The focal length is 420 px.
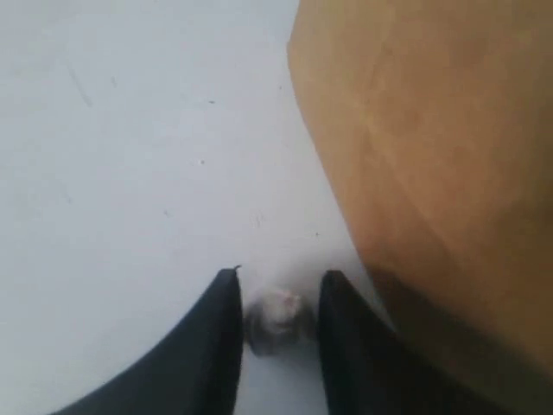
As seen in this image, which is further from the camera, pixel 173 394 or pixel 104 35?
pixel 104 35

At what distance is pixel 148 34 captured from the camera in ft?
0.528

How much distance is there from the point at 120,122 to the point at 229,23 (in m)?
0.058

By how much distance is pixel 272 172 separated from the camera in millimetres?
145

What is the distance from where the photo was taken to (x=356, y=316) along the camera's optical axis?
90 millimetres

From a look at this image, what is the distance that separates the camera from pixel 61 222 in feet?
0.431

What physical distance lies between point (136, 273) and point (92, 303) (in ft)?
0.046

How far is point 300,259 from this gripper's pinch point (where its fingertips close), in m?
0.019

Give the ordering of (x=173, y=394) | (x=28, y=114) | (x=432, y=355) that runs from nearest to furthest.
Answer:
(x=173, y=394) → (x=432, y=355) → (x=28, y=114)

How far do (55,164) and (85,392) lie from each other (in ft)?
0.227

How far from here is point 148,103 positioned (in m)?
0.150

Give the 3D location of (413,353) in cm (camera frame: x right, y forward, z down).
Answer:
(2.5, 7.8, 3.0)

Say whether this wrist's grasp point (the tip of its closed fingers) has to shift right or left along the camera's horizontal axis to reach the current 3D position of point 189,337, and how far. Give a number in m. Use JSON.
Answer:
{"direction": "left", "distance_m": 0.018}

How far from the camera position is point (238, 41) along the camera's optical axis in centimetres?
16.4

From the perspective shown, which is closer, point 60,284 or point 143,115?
point 60,284

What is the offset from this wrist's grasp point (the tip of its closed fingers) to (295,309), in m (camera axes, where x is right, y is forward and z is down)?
(0.004, 0.008, 0.005)

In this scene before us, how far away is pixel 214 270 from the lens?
0.131 metres

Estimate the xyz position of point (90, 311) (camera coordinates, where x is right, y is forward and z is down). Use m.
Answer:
(-0.053, 0.123, 0.035)

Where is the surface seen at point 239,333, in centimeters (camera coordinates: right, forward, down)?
(-0.9, 11.0, 3.7)

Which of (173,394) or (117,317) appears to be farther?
(117,317)

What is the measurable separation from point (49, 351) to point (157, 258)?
37 mm

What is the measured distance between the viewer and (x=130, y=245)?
13.1 centimetres

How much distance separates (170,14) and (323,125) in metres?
0.082

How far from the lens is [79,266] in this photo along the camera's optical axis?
12.7 centimetres

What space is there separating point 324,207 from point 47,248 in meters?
0.086

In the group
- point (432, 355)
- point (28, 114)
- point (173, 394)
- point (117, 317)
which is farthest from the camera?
point (28, 114)

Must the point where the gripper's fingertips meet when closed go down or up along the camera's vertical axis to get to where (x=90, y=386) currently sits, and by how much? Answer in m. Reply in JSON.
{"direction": "down", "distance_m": 0.021}
